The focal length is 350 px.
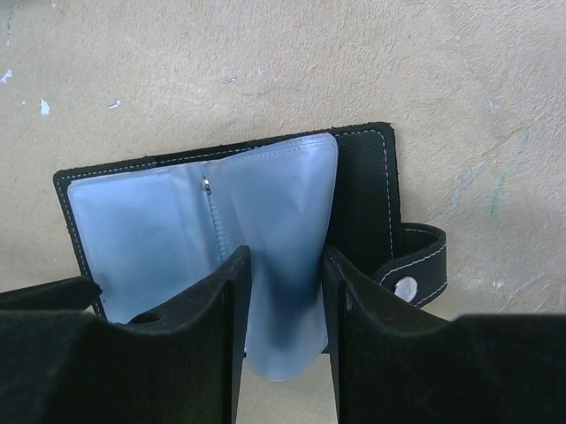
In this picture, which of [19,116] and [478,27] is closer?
[478,27]

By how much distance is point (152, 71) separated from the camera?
14.5 centimetres

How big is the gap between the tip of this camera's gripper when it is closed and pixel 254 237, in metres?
0.016

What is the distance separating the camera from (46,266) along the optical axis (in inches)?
7.39

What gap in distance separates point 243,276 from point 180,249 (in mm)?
56

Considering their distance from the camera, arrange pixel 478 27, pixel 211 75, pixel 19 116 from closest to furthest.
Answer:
pixel 478 27 → pixel 211 75 → pixel 19 116

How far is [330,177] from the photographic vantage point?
0.134m

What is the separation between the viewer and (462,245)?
0.143 metres

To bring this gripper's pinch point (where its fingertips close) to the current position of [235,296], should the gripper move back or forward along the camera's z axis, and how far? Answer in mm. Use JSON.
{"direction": "back", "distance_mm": 48}

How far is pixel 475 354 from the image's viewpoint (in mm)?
33

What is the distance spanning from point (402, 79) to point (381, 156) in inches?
1.16

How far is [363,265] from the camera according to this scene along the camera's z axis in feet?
0.484

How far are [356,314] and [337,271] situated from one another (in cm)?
3.4

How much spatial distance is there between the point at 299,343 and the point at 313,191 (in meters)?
0.066

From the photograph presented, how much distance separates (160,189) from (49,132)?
0.208 feet

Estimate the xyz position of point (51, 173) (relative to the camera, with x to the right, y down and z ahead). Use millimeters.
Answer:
(-117, -21, 169)

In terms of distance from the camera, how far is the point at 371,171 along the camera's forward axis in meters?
0.137

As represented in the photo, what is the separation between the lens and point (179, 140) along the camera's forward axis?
0.500 ft

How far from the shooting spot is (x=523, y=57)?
0.394 feet

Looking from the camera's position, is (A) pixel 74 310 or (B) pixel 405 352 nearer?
(B) pixel 405 352

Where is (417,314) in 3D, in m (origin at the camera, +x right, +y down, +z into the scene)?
(0.028, 0.022, 0.076)

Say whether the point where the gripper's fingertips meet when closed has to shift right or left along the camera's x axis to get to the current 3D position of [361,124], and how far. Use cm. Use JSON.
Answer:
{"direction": "right", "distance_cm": 3.0}

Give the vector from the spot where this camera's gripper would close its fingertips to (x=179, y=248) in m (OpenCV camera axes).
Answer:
(-0.050, -0.001, 0.011)

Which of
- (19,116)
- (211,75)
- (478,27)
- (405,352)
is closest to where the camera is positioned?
(405,352)

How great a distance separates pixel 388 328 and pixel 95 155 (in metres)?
0.156

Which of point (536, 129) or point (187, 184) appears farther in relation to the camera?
point (187, 184)

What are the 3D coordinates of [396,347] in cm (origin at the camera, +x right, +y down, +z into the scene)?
(1.5, 1.8, 4.8)
